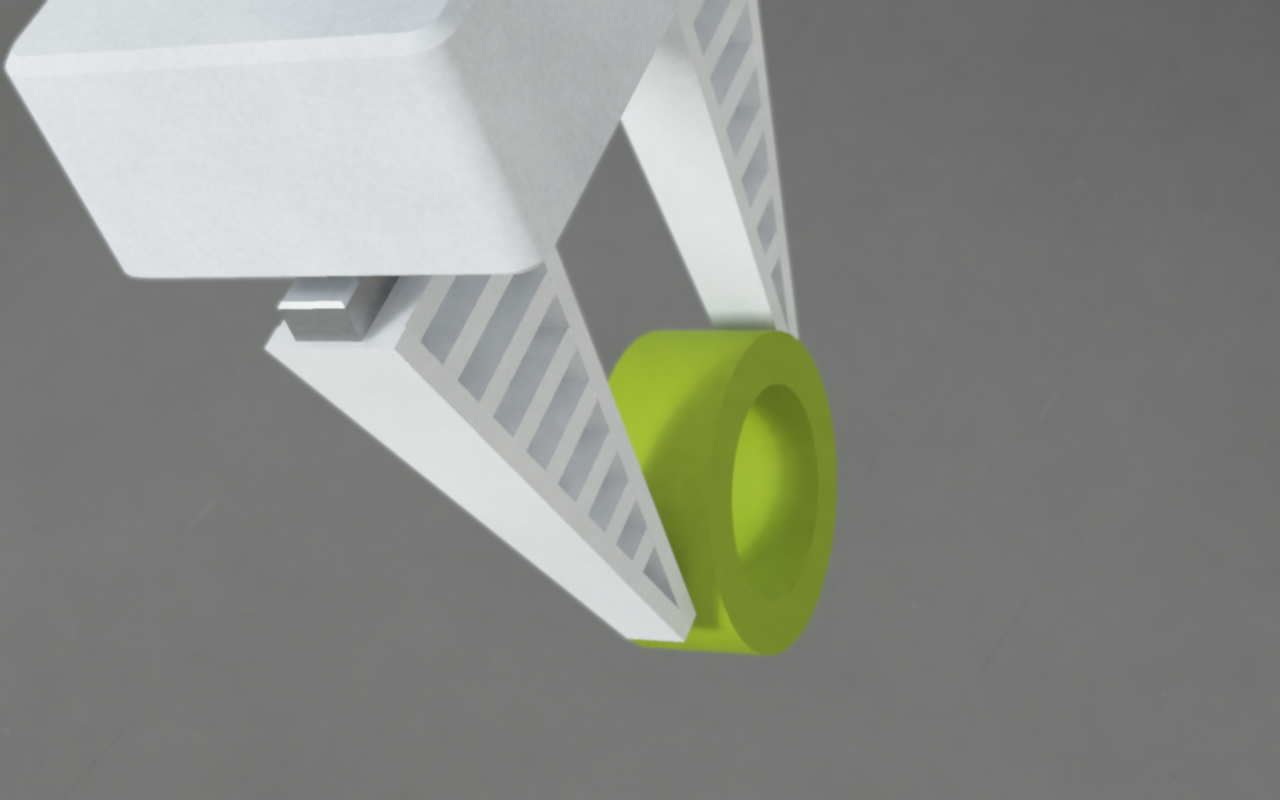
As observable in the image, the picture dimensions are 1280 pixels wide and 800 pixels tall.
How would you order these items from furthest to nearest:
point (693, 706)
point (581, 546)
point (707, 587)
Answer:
point (693, 706) → point (707, 587) → point (581, 546)

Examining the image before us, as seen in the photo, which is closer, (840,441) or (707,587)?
(707,587)

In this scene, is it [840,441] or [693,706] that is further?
[840,441]

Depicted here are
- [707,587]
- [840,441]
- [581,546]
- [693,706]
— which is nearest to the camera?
[581,546]

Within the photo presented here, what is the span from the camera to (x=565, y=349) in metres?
0.304

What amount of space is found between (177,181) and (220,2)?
0.021 metres

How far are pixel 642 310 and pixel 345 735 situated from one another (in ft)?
0.480

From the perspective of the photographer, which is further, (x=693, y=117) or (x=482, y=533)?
(x=482, y=533)

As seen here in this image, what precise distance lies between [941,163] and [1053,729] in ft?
0.590

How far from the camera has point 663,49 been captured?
336 mm

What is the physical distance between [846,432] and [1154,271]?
4.02 inches

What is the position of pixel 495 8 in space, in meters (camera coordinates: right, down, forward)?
(-0.014, -0.039, 0.245)

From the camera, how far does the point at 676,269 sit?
2.166 feet

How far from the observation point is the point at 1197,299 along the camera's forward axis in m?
0.657

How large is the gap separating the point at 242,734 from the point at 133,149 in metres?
0.331

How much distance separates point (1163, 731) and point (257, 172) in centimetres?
37.4

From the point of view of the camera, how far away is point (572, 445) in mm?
307

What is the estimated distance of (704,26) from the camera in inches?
13.58

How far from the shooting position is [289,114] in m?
0.250

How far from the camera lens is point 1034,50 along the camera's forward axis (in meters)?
0.712

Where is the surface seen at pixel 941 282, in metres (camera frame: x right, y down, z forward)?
(0.081, -0.032, 0.659)

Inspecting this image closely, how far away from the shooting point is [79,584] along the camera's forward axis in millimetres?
598

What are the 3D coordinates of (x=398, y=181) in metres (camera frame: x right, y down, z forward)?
(-0.025, -0.022, 0.252)
